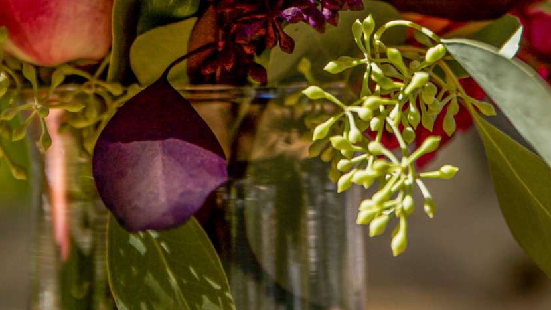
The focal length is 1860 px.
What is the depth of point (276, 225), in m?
0.53
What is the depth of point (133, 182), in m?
0.47
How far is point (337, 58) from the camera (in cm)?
51.0
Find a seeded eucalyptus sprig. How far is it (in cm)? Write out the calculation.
Pixel: (391, 120)
Edge pixels: (393, 251), (397, 21)
Size in pixels = sqrt((397 - 393)^2 + (251 - 21)^2) = 230 px
Real size ≈ 6.0 cm
Depth = focal length * real size / size in pixels = 1860 * 6.0 / 230 = 48.5 cm
